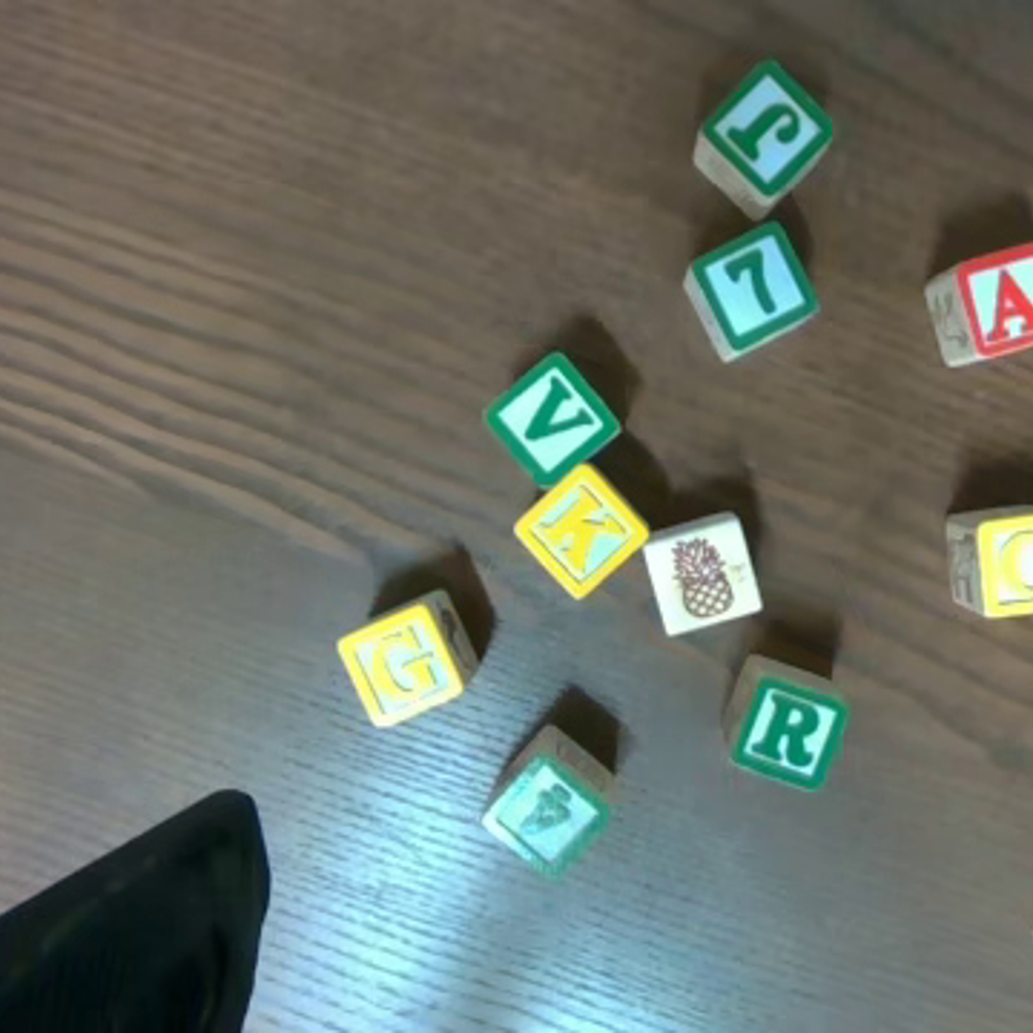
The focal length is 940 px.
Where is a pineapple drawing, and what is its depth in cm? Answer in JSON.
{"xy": [695, 558], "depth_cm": 28.0}
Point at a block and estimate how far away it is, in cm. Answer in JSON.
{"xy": [581, 532], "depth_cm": 27.9}
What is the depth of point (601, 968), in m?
0.321
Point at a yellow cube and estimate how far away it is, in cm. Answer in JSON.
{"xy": [1014, 575], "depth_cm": 28.4}
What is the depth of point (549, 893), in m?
0.318
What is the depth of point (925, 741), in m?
0.317
